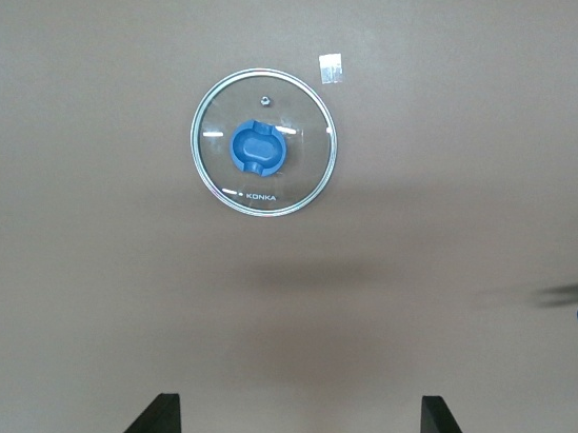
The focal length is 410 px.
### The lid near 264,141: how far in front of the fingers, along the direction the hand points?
Around 29.7 centimetres to go.

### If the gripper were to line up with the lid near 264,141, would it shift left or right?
left

